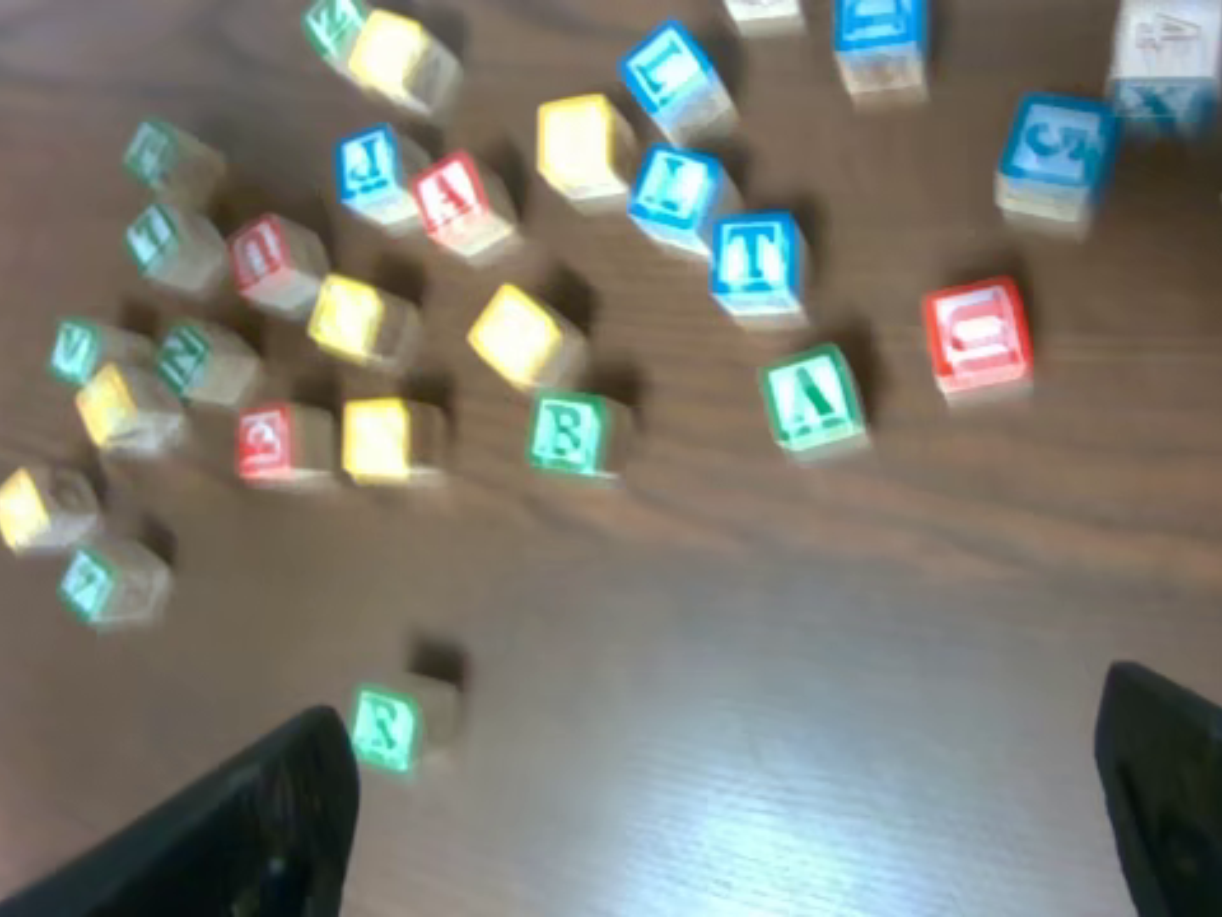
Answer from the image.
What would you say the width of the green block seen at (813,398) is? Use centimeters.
3.1cm
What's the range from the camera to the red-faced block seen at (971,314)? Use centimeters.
27.4cm
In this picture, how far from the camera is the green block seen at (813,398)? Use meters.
0.288m
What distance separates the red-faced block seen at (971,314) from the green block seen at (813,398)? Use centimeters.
5.9cm
